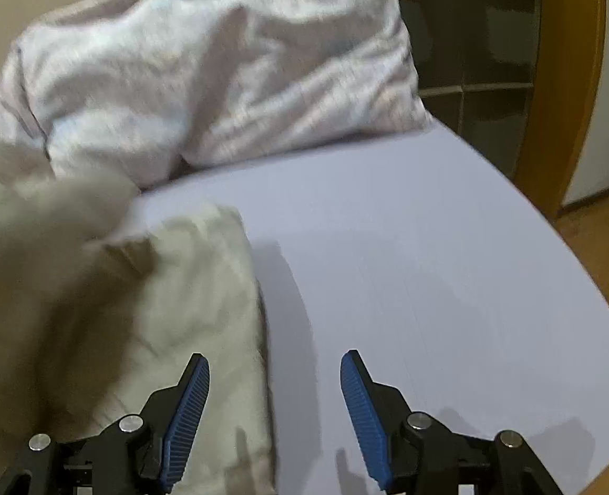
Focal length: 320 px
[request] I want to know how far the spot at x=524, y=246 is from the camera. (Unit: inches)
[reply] approx. 12.2in
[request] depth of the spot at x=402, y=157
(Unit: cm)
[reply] approx. 43.0cm
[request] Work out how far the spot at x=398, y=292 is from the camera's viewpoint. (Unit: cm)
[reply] approx. 29.6cm
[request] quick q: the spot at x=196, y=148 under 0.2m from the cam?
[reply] no
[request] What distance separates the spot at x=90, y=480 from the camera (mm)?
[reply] approx. 51mm
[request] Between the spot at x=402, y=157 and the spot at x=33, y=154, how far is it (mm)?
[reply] approx. 555mm
